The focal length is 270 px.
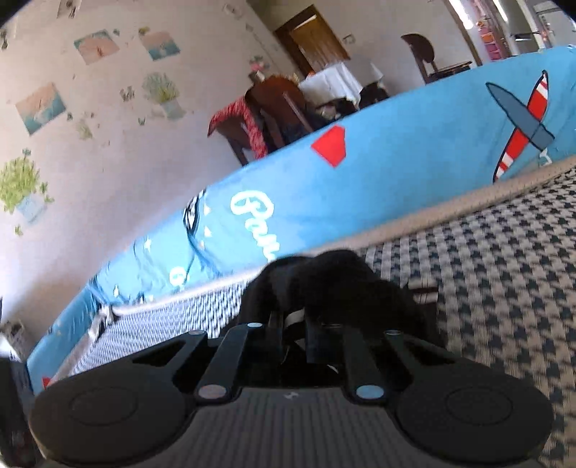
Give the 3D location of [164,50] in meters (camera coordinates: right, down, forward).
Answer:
(-1.016, -1.611, 1.544)

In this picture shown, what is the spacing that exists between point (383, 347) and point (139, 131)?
1.880 m

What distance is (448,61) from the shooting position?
7.736 feet

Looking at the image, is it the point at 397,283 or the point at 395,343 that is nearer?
the point at 395,343

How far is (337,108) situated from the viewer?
4.887 ft

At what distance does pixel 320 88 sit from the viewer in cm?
154.0

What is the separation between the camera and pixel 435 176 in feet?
1.052

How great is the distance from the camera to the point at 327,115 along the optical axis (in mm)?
1387

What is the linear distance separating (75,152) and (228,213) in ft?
4.667

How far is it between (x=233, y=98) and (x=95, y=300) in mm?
1923

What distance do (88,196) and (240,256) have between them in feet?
4.288

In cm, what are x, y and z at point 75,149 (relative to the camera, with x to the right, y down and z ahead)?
(-128.1, -59.6, 112.7)

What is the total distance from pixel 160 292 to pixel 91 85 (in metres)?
1.628

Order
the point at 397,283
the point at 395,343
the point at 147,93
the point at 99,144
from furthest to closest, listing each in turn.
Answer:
the point at 147,93
the point at 99,144
the point at 397,283
the point at 395,343

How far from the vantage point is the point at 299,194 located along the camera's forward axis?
1.363ft

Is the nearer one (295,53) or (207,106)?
(207,106)

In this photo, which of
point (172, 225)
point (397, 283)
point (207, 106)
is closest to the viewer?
point (397, 283)

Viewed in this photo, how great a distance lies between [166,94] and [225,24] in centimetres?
129.0

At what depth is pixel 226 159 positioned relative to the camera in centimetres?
190.1

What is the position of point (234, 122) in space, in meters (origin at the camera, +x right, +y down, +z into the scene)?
(-0.350, -0.800, 1.526)

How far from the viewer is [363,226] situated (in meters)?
0.391

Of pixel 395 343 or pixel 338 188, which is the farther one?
pixel 338 188

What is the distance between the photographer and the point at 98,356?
63.1 cm
